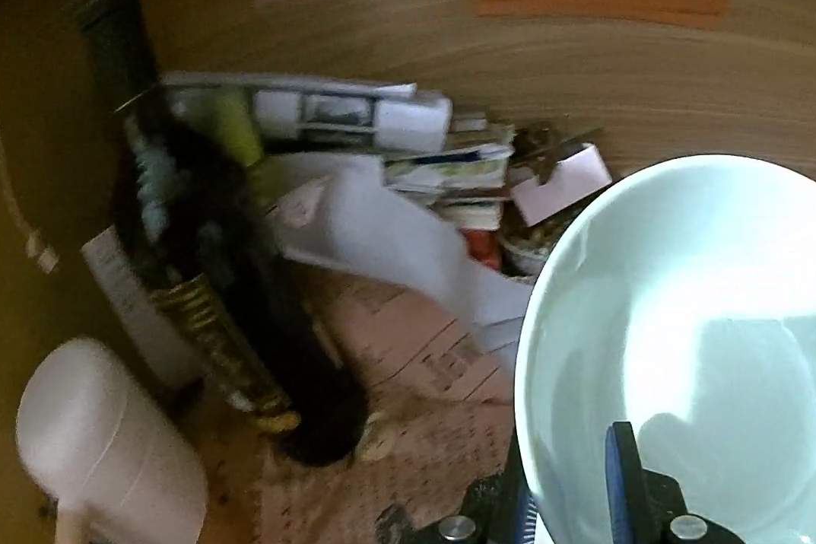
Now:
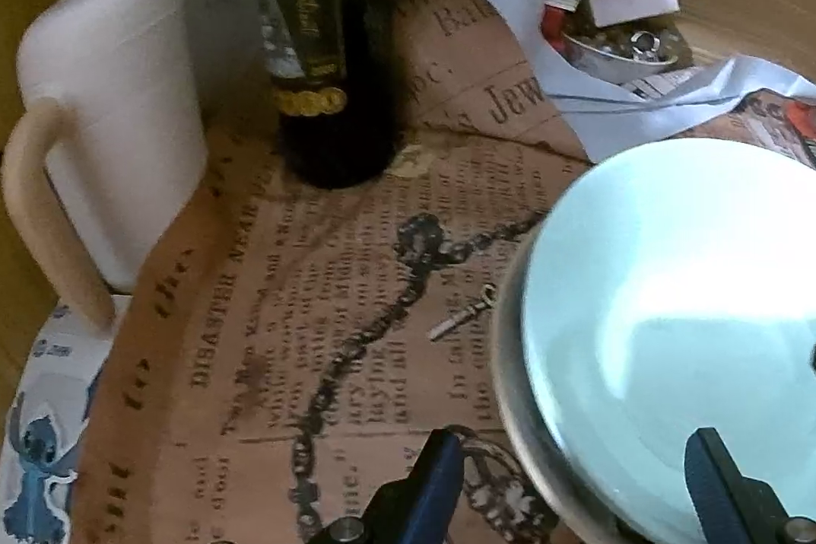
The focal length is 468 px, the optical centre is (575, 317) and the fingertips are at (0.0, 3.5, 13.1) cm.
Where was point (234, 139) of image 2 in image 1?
[221, 442]
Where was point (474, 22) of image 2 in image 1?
[394, 296]
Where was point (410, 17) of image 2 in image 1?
[335, 303]
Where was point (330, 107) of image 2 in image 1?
[290, 424]
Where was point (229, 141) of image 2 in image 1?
[218, 445]
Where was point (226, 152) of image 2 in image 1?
[218, 457]
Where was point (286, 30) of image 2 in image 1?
[225, 382]
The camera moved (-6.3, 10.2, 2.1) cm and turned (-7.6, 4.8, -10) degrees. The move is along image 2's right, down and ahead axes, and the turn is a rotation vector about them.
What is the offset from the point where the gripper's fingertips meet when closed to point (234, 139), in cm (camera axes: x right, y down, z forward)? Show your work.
In image 1: (221, 442)
Lens distortion: too large to triangulate
Estimated depth ≈ 18.7 cm
Right of the camera ≈ -18.3 cm
Down from the camera ≈ -9.5 cm
From the fingertips = (right, down, depth) − fingertips = (-18.3, -9.5, 18.7) − (0.0, 3.5, 13.1) = (-18.3, -13.0, 5.6) cm
If I closed now, would that point be between the fingertips? no
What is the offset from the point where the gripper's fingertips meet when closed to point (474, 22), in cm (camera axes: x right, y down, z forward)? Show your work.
In image 1: (394, 296)
Lens distortion: too large to triangulate
Estimated depth ≈ 22.3 cm
Right of the camera ≈ -5.7 cm
Down from the camera ≈ -16.8 cm
From the fingertips = (right, down, depth) − fingertips = (-5.7, -16.8, 22.3) − (0.0, 3.5, 13.1) = (-5.7, -20.3, 9.2) cm
If I closed now, would that point be between the fingertips? no
